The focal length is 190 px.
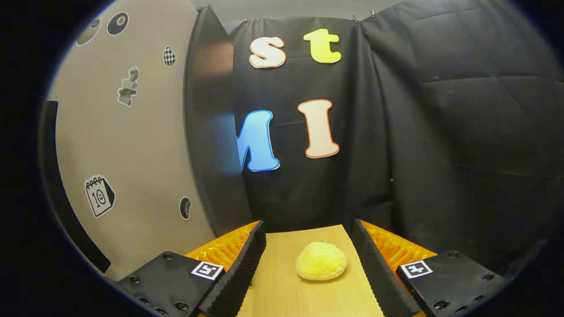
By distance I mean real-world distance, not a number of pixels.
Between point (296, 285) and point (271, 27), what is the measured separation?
4.622 feet

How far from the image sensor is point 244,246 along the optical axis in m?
0.106

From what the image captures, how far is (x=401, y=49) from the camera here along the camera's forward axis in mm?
541

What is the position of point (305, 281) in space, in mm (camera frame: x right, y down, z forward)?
(57, 482, 476)

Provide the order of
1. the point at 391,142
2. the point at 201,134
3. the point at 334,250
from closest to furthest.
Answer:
the point at 201,134, the point at 334,250, the point at 391,142

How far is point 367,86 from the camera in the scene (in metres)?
0.761

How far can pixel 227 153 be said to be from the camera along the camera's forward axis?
56.0 cm

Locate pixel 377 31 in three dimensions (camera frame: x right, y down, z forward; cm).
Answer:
(49.3, -79.8, 63.8)

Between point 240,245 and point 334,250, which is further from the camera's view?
point 334,250

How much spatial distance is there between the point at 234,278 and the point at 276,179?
29.48 inches

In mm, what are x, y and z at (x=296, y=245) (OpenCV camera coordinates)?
(49, 439, 713)

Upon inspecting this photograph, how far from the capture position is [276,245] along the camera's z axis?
73.3 centimetres

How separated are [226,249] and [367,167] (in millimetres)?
841

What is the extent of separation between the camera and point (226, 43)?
0.511m

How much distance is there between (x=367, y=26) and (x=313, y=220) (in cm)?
131.7

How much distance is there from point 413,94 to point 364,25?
659 mm

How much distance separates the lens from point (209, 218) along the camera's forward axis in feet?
1.213

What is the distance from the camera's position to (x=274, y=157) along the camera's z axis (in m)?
0.804

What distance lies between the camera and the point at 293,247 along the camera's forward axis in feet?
2.290

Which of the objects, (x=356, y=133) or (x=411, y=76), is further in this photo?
(x=356, y=133)

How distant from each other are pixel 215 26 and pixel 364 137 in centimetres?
82.2

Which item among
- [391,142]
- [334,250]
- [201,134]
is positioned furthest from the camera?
[391,142]

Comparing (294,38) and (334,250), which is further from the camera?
(294,38)
